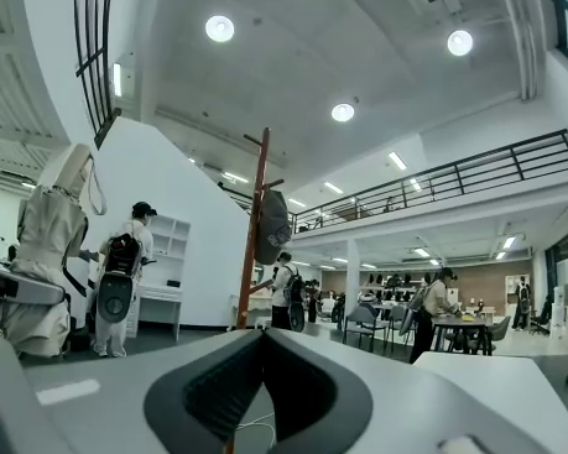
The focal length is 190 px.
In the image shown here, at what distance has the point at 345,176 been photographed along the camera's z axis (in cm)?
600.2

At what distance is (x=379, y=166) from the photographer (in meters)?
5.345

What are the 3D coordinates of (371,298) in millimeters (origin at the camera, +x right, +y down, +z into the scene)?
(2022, 1596, 3919)

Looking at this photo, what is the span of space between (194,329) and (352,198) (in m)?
4.811

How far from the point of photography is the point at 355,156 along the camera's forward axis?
17.178 ft

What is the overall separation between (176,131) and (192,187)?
366.2cm

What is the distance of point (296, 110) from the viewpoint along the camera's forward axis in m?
4.468

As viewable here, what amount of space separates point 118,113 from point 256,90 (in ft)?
10.431

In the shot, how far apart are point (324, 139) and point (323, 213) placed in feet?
6.983

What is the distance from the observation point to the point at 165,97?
163.55 inches

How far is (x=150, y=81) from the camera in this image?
329.9 cm

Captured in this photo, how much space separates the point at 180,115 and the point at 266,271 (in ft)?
17.461

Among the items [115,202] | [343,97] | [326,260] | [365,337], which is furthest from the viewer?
[326,260]

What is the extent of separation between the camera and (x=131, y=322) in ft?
6.155

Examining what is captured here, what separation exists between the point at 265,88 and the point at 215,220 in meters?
3.439

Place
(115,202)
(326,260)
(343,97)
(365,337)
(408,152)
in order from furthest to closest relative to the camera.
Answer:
(326,260), (408,152), (343,97), (365,337), (115,202)

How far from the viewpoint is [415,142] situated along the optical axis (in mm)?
4318

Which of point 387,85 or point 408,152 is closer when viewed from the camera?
point 387,85

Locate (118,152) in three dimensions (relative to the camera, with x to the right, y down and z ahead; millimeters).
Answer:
(-2781, -1335, 2405)

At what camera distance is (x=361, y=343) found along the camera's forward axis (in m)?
3.055

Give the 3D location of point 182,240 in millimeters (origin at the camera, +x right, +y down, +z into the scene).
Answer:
(-1711, 215, 2888)

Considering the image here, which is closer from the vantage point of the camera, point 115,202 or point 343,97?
point 115,202

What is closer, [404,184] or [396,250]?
[404,184]
